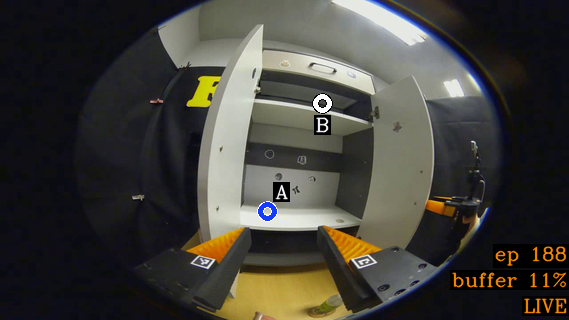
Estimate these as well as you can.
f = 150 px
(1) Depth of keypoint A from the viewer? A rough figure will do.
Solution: 0.58m.
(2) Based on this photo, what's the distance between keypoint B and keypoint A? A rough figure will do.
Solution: 0.69m.
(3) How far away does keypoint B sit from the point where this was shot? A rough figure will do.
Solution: 0.71m.
